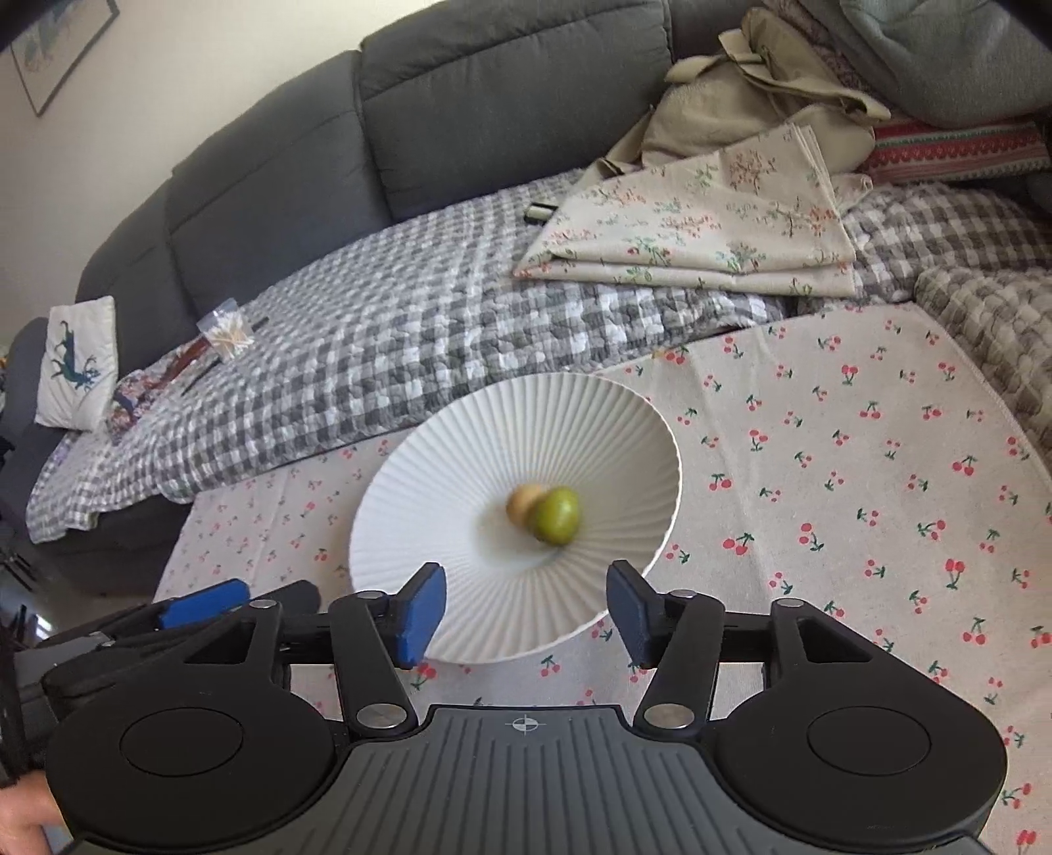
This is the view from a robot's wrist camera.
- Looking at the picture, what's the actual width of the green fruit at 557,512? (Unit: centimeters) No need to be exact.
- ~3 centimeters
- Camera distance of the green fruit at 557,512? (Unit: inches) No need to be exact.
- ~11 inches
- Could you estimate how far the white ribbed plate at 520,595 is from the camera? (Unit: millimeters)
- ~265 millimeters
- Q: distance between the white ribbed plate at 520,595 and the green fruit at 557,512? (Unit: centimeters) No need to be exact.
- ~5 centimeters
